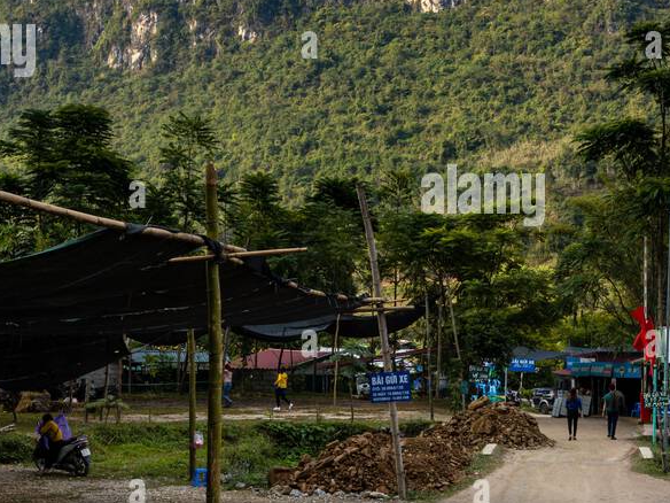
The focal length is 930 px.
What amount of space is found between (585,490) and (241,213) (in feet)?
108

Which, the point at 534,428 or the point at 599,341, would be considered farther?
the point at 599,341

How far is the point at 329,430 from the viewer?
2451 centimetres

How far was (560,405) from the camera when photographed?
102 feet

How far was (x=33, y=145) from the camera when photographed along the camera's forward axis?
123 feet

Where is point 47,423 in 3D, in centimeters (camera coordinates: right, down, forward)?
(-506, 308, 1767)

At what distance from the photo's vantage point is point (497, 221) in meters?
42.3

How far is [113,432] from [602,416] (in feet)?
58.2

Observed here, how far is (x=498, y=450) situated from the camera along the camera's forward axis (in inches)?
820

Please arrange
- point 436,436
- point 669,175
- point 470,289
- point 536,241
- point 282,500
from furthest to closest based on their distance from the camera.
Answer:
point 536,241 → point 470,289 → point 669,175 → point 436,436 → point 282,500

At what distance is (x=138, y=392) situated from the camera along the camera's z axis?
36216 millimetres

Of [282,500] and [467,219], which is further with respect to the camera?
[467,219]

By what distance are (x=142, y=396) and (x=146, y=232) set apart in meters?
28.5

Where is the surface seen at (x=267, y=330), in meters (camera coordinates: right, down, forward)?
(-1.20, 1.46, 17.66)

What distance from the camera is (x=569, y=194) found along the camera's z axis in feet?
254

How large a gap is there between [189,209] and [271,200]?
305 inches

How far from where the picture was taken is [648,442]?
22.0 m

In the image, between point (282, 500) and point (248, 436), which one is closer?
point (282, 500)

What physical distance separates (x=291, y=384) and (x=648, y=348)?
70.5 feet

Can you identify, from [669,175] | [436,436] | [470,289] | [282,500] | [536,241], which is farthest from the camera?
[536,241]

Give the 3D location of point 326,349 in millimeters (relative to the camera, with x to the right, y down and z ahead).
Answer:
(-309, 4463, 42732)

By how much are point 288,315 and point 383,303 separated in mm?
1357

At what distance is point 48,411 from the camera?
18.4m
